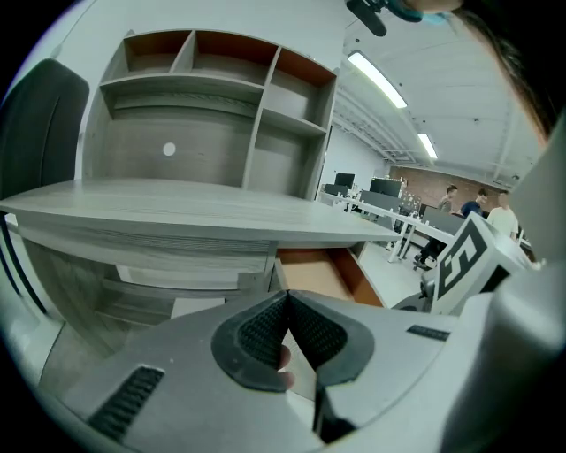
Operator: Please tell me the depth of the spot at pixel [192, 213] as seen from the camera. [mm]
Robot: 120
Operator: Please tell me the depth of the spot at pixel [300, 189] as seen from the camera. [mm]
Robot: 589
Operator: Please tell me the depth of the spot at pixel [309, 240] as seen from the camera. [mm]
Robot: 146
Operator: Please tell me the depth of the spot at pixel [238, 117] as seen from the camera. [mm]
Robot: 411
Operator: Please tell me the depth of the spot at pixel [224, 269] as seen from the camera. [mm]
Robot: 168
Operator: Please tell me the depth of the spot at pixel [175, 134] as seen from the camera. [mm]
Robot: 354
